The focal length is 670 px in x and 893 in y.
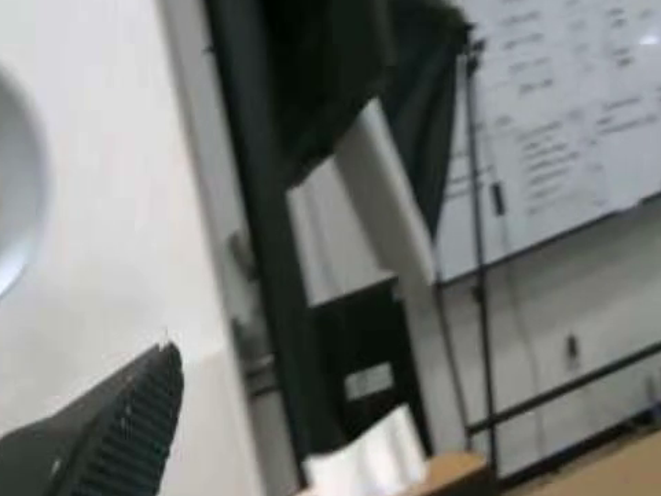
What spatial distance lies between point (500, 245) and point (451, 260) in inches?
8.02

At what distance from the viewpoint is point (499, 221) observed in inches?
102.27

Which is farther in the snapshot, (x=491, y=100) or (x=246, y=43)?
(x=491, y=100)

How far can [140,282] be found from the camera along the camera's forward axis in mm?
695

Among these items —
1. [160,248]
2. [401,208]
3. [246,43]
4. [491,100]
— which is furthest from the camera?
[491,100]

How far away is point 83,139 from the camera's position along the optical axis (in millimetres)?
692

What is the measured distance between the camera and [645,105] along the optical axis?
267.4 centimetres

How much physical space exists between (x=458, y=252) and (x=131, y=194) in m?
2.01

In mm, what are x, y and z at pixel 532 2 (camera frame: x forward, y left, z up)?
(2629, -805, 735)

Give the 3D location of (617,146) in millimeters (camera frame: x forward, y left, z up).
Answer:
(2660, -1177, 314)

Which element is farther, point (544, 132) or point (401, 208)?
point (544, 132)

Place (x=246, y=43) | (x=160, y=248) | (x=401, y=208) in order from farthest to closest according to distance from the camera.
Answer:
(x=401, y=208)
(x=246, y=43)
(x=160, y=248)

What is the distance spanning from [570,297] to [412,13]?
1.78 m

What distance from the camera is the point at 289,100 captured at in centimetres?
91.8

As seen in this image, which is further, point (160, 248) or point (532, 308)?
point (532, 308)

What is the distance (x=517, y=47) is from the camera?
2615 mm

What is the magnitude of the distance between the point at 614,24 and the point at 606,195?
53.0 cm

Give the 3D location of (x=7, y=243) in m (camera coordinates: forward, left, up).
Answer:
(0.448, 0.204, 0.002)

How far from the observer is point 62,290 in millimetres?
684

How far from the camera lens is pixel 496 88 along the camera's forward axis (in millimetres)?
2600

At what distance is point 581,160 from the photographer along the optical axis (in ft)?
8.65

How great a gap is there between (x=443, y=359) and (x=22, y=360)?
2250mm
